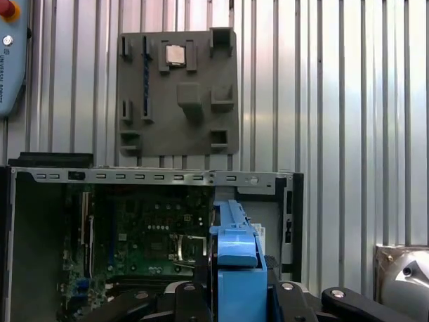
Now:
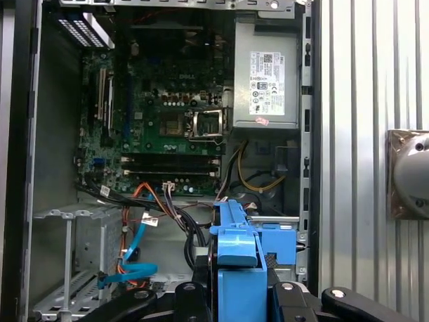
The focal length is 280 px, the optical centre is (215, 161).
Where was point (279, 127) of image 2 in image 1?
hidden
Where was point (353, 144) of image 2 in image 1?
[340, 259]
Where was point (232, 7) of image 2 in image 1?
[210, 183]
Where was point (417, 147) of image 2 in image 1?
[405, 270]
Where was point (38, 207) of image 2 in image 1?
out of view
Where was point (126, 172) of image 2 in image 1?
[110, 298]
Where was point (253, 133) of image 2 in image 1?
hidden
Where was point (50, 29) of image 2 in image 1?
[27, 184]
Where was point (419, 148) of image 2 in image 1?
[406, 272]
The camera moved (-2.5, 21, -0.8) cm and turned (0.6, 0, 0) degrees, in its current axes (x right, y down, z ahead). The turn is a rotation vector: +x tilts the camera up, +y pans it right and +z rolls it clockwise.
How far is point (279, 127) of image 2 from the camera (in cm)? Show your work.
Match in image 1: hidden, so can't triangulate
Depth by eye ≈ 33.5 cm
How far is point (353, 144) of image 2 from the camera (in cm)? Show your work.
Match in image 1: (340, 259)
Lens distortion: small
Without the rotation = (340, 259) rotated by (-0.6, 0, 0) degrees = (340, 262)
Disparity in y = 262 - 144 = 118 px
Pixels from centre = 262 - 161 = 101 px
Depth = (focal length · move down - pixels from centre · move ahead) / disparity = (280 · 21 - 101 · (-0.8)) / 118 = (5880 - (-80.8)) / 118 = 5960.8 / 118 = 50.5 cm
